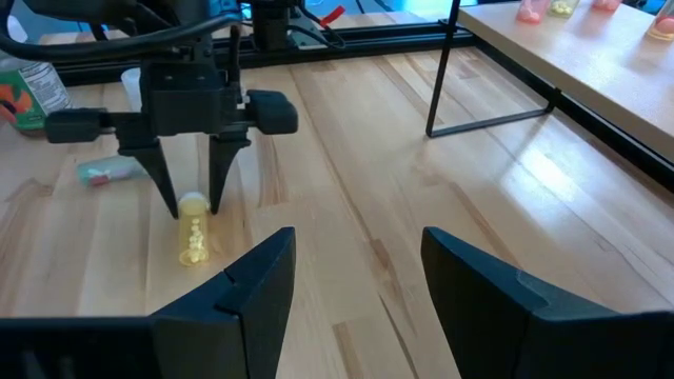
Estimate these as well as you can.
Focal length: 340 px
[request] How far is the fingertip position from the yellow vial near (193, 204)?
[reply] 23.8 cm
